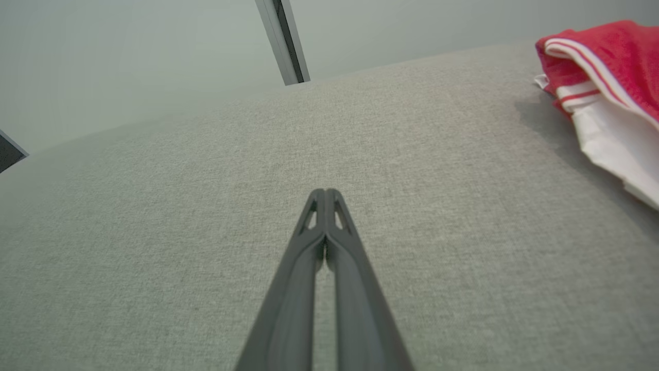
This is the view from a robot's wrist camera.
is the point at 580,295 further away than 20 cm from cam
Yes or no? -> no
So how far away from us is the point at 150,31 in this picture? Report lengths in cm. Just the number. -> 58.3
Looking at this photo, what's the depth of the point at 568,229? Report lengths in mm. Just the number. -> 132
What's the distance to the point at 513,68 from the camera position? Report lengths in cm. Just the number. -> 26.5
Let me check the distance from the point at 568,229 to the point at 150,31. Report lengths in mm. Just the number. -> 811
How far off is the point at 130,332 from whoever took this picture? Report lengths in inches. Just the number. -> 5.6
